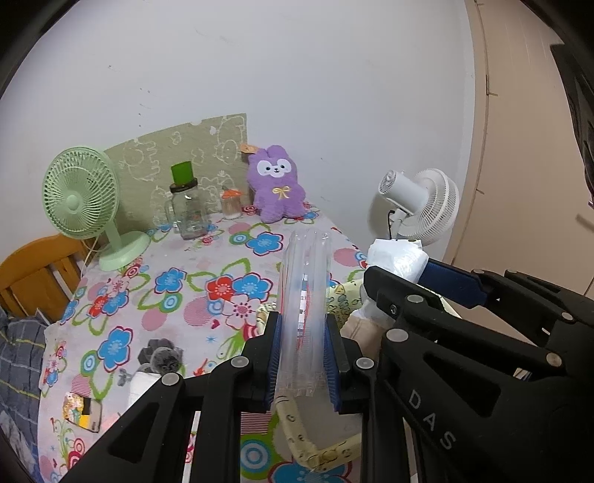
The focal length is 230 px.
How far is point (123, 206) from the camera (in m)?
0.520
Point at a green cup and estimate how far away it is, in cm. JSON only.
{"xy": [182, 173], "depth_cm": 44.3}
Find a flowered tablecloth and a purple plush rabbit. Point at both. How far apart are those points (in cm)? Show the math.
Flowered tablecloth: at (178, 282), depth ≈ 39.4 cm
Purple plush rabbit: at (277, 186), depth ≈ 54.7 cm
Offset in the image plane ≈ 28.7 cm
Depth offset = 54.7 − 39.4 = 15.3 cm
Total distance = √(offset in the image plane² + depth offset²) = √(28.7² + 15.3²) = 32.5 cm
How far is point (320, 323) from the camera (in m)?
0.113
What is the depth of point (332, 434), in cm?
18.3
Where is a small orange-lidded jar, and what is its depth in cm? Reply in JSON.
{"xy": [231, 204], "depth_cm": 57.6}
